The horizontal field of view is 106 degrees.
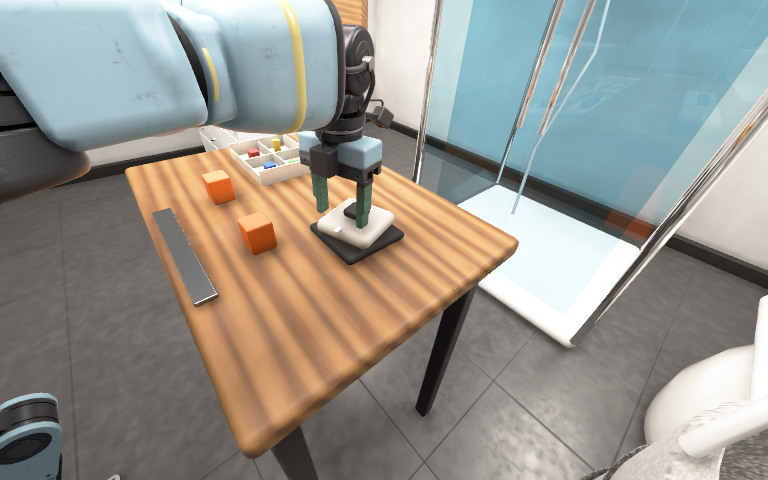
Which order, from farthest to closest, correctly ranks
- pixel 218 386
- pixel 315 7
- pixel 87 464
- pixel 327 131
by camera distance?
pixel 87 464 → pixel 327 131 → pixel 218 386 → pixel 315 7

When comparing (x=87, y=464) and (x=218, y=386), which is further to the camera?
(x=87, y=464)

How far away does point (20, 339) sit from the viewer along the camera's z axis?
3.795 ft

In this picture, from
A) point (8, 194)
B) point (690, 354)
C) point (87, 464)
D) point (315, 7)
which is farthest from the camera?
point (690, 354)

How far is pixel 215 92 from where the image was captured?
7.11 inches

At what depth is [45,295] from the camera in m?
1.325

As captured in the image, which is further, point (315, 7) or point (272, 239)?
point (272, 239)

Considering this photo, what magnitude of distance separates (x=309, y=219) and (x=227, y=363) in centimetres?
27.8

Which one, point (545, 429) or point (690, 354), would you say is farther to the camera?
point (690, 354)

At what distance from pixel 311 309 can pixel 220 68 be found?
0.279 metres

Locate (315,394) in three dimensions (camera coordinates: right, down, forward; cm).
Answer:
(-7.1, 15.9, 29.9)

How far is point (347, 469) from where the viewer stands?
2.923 feet

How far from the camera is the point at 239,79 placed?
0.191 m

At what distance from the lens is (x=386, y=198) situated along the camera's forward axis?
1.984 ft

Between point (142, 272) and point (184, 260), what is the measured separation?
1401 mm

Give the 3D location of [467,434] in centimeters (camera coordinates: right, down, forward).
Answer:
(28.2, 65.8, 98.2)

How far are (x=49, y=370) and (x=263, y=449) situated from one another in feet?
4.600

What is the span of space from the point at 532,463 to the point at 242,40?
125.7cm

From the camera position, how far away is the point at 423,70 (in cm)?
280.6

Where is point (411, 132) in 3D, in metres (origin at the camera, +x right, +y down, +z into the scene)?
(0.299, -1.168, 3.154)

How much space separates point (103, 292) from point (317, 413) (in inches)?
46.79

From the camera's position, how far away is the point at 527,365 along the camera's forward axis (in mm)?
1187

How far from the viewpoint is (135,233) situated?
5.556ft
